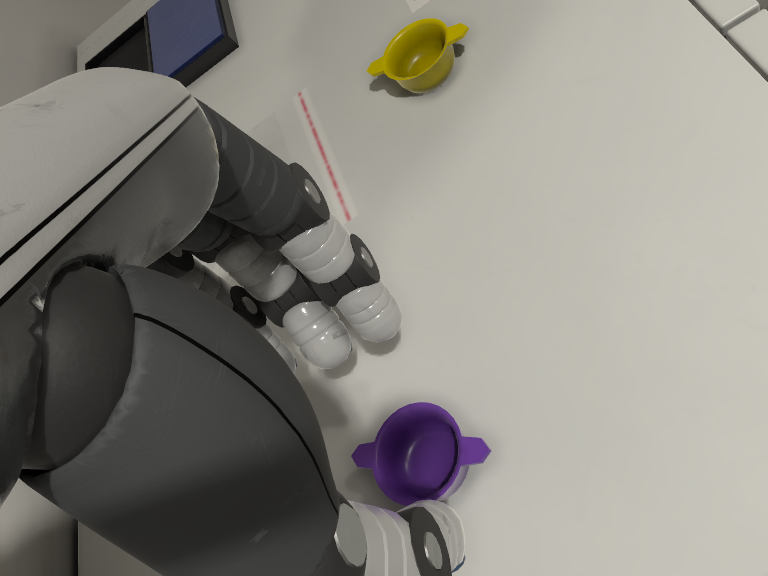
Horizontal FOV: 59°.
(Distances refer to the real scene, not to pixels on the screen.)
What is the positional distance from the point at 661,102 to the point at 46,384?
0.915 feet

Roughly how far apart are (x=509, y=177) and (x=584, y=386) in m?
0.109

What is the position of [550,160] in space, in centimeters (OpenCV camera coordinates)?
(7.7, -5.9, 31.3)

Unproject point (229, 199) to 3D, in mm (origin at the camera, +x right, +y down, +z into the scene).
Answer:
(-43, -25, 190)

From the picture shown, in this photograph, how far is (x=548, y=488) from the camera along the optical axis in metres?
0.253

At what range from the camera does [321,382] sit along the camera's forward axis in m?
0.328

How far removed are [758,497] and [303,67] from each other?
1.152 ft

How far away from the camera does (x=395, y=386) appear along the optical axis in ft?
1.003

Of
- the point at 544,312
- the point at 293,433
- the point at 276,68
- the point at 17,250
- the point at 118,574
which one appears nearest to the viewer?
the point at 17,250

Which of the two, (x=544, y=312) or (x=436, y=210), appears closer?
(x=544, y=312)

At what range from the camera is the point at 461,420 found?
0.282 metres

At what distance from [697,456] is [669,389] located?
0.025 m

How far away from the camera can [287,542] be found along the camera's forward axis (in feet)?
0.394

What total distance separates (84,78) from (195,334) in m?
0.071

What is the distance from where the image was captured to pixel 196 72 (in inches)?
19.62

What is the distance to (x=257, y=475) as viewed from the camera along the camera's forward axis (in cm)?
11.1

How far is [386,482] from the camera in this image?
0.884 ft

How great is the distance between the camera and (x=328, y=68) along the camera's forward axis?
427 mm

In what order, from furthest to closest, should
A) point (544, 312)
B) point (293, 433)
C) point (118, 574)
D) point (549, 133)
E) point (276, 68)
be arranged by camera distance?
point (276, 68), point (118, 574), point (549, 133), point (544, 312), point (293, 433)

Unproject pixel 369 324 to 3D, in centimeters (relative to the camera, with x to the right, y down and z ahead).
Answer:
(-0.5, 1.4, 25.2)

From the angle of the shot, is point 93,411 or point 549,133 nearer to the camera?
point 93,411

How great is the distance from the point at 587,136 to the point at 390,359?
135mm

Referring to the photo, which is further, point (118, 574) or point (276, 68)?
point (276, 68)
